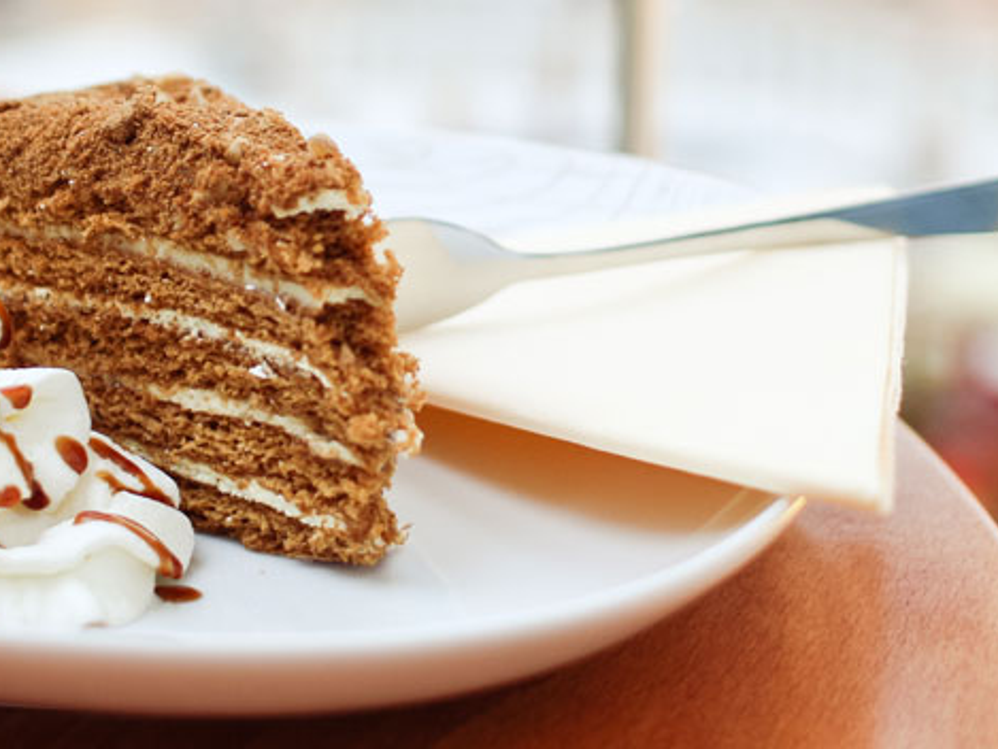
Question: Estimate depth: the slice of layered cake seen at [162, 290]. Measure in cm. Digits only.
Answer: 37.5

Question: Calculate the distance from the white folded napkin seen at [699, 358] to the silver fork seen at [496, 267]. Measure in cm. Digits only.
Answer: 5.2

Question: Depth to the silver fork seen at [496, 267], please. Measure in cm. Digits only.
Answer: 40.1

